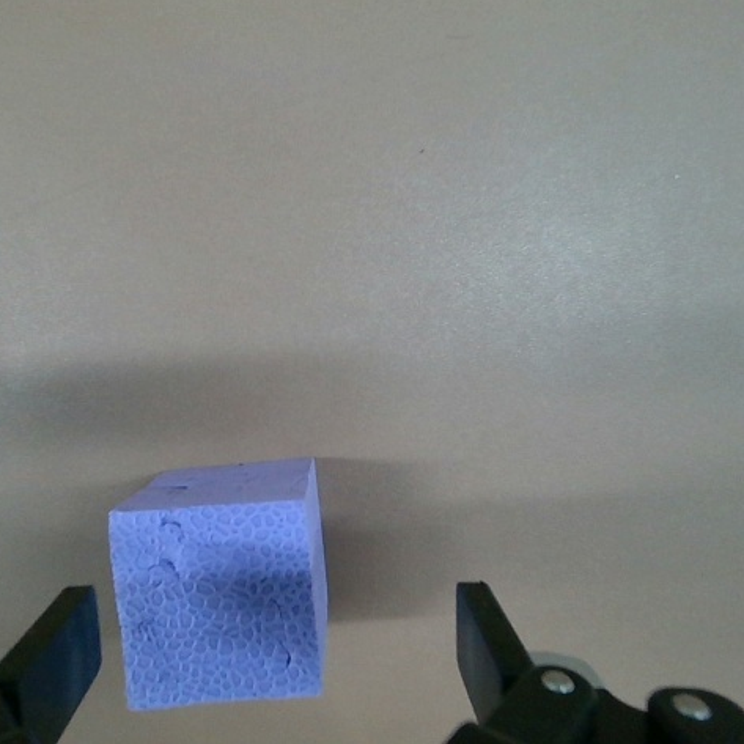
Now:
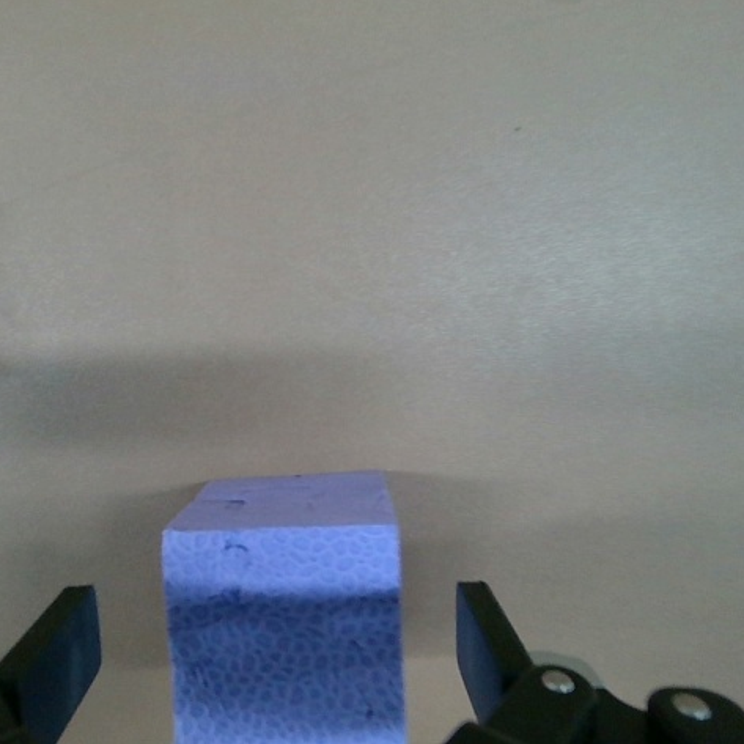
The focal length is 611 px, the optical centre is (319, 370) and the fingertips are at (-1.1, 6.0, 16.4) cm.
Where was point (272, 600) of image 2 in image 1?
[202, 567]
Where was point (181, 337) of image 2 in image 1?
[133, 346]
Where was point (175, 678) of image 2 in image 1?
[125, 637]
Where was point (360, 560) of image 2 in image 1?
[275, 531]
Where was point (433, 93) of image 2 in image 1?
[346, 122]
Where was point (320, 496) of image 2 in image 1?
[252, 480]
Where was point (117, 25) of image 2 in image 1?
[64, 72]
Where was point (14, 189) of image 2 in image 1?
out of view
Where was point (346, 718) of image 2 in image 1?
[269, 664]
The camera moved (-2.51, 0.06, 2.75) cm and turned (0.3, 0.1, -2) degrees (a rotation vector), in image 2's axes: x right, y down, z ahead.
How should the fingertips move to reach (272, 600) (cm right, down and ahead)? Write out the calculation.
In image 1: (202, 567)
Lens distortion: small
Corrected for the turn = (202, 567) rotated by (-0.3, -0.1, 2) degrees = (194, 566)
Disparity in x = 194 - 272 = -78 px
Pixels from centre = 194 - 319 = -125 px
Depth = (focal length · move right - pixels from centre · move ahead) / disparity = (611 · (-2.51) - (-125) · 2.75) / (-78) = (-1533.61 - (-343.75)) / (-78) = -1189.86 / (-78) = 15.3 cm
Right of the camera = (x - centre x) · depth / focal length = (272 - 319) · 15.3 / 611 = -1.2 cm
Down from the camera = (y - centre y) · depth / focal length = (600 - 370) · 15.3 / 611 = 5.8 cm
Offset = (right, down, depth) - fingertips = (-1.2, 5.8, 15.3) - (-1.1, 6.0, 16.4) = (-0.1, -0.2, -1.1) cm
Is that point where the fingertips would close? yes
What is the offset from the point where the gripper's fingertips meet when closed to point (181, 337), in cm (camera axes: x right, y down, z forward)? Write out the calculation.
In image 1: (133, 346)
Lens distortion: small
Corrected for the turn = (133, 346) rotated by (-0.3, -0.1, 2) degrees = (133, 343)
Disparity in x = 133 - 181 = -48 px
Pixels from centre = 133 - 319 = -186 px
Depth = (focal length · move right - pixels from centre · move ahead) / disparity = (611 · (-2.51) - (-186) · 2.75) / (-48) = (-1533.61 - (-511.5)) / (-48) = -1022.11 / (-48) = 21.3 cm
Right of the camera = (x - centre x) · depth / focal length = (181 - 319) · 21.3 / 611 = -4.8 cm
Down from the camera = (y - centre y) · depth / focal length = (337 - 370) · 21.3 / 611 = -1.2 cm
Offset = (right, down, depth) - fingertips = (-4.8, -1.2, 21.3) - (-1.1, 6.0, 16.4) = (-3.7, -7.2, 4.9) cm
Is that point where the fingertips would close? no
